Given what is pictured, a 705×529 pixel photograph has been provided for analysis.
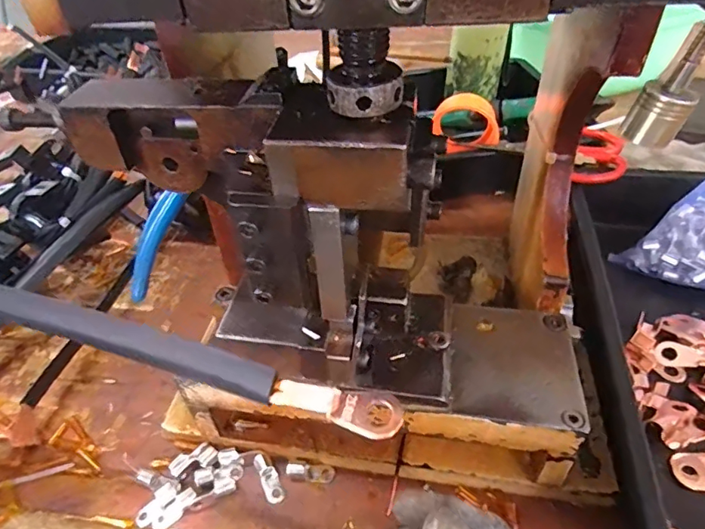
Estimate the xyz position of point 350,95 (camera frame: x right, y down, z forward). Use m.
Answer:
(-0.001, -0.062, 0.182)

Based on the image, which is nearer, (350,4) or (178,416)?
(350,4)

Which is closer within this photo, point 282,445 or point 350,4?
point 350,4

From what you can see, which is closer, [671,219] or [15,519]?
[15,519]

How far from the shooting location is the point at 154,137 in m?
0.239

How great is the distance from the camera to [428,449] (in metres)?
0.337

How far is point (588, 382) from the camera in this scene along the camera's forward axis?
36.7 centimetres

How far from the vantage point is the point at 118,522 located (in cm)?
32.2

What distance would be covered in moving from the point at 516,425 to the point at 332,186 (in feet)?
0.573

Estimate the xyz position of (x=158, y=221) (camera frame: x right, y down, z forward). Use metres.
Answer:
(-0.132, -0.029, 0.331)

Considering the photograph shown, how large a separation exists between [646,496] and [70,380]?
41.3 cm

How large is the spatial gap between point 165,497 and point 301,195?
24.8 centimetres

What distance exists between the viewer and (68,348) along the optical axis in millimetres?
400

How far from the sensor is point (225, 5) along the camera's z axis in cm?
16.1

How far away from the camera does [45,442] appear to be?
1.205ft

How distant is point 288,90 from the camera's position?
8.24 inches

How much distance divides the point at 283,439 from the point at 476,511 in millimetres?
166

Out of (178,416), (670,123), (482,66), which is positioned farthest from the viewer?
(482,66)

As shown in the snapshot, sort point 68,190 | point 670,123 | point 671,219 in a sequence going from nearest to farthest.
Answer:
point 670,123, point 671,219, point 68,190

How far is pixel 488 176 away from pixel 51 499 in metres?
0.516

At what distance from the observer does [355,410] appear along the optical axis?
0.198 m

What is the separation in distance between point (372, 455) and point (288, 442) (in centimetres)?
5.9

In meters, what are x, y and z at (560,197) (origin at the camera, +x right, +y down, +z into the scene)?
(0.140, -0.045, 0.348)
